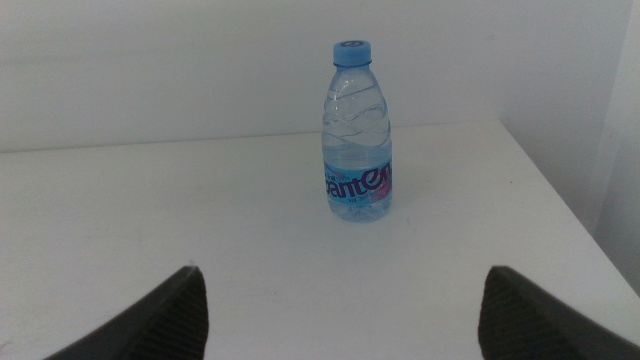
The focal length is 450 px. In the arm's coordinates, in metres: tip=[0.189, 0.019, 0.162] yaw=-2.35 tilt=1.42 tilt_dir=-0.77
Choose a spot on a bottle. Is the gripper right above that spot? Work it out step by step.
Bottle: pixel (356, 128)
Where the gripper would land: below the picture
Error right in the picture ≈ 0.020 m
Error up in the picture ≈ 0.276 m
Picture right, in the arm's axes = (cos(yaw), sin(yaw)) = (cos(-2.35), sin(-2.35)) = (-0.703, -0.711)
Picture up, in the arm's axes = (-sin(yaw), cos(yaw)) = (0.711, -0.703)
Move = error right * picture right + error up * picture up = 0.020 * (-0.703, -0.711) + 0.276 * (0.711, -0.703) = (0.182, -0.208) m
New position = tip + move = (0.189, 0.019) + (0.182, -0.208) = (0.371, -0.189) m
Length of the move = sqrt(0.182^2 + (-0.208)^2) = 0.276 m
Lined up (within 0.02 m)? 0.276 >= 0.02, so no
